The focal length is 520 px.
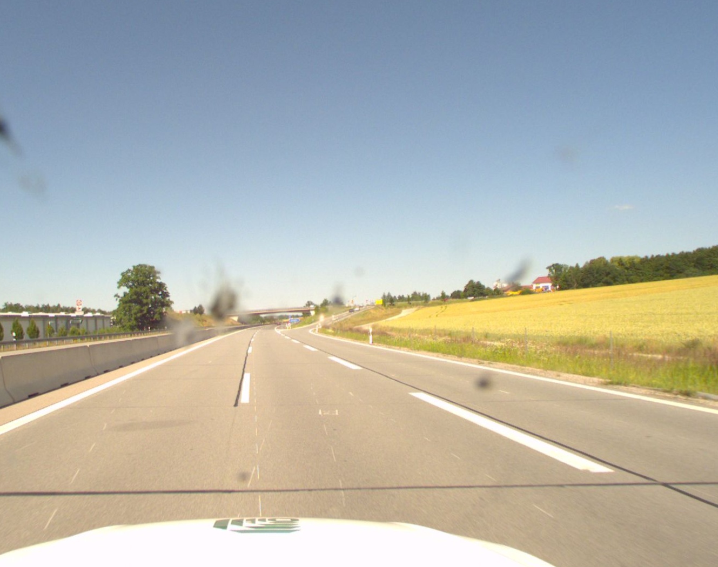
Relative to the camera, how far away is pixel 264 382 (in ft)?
42.9

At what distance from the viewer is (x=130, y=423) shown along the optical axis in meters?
7.40

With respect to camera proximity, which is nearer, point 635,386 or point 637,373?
point 635,386

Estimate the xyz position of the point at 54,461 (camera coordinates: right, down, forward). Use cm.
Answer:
(-338, 195, 515)

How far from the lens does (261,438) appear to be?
6.65m

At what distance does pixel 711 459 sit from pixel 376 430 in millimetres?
3592

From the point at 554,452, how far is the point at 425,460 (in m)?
1.59

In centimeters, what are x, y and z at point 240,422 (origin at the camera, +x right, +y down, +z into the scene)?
(-184, 209, 767)

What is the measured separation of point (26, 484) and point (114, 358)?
589 inches

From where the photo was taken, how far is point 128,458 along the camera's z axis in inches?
212

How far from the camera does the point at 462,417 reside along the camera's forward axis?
861 cm

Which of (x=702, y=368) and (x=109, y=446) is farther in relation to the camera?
(x=702, y=368)

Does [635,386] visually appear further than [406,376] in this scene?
No

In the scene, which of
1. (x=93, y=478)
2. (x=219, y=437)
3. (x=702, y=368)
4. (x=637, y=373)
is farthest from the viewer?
(x=637, y=373)

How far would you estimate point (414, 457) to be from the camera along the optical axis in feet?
19.5

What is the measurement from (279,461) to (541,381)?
375 inches

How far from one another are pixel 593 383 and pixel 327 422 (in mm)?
8253

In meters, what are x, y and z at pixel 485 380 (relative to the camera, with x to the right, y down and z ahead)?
(2.96, 2.41, 13.85)

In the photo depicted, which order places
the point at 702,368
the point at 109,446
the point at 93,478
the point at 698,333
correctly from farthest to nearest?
the point at 698,333, the point at 702,368, the point at 109,446, the point at 93,478

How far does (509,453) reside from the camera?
6.35 metres

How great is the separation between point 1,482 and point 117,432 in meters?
2.34

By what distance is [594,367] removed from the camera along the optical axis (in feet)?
55.5

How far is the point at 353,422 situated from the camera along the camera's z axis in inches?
314
